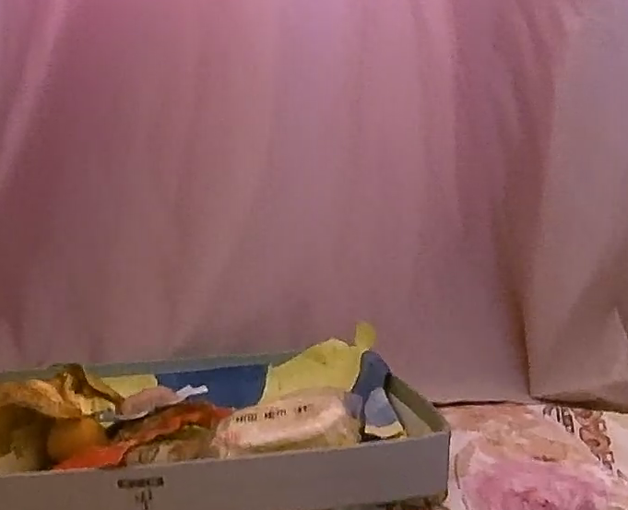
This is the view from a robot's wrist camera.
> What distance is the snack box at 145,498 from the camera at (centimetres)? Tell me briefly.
The range from the camera to the snack box at 145,498 is 32.6 cm.
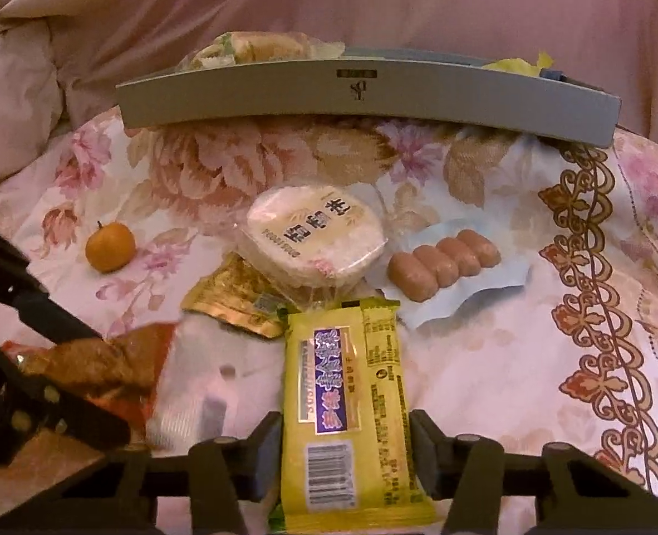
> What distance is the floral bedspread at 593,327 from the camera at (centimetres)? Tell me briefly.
The range from the camera to the floral bedspread at 593,327 is 18.9 cm.
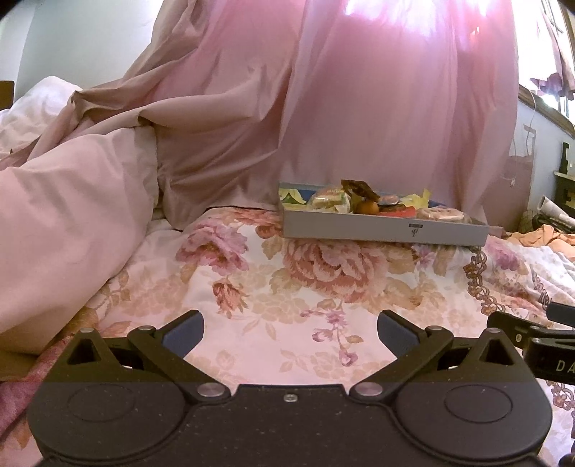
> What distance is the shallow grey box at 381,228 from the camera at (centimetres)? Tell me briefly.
The range from the camera to the shallow grey box at 381,228 is 34.4 cm.
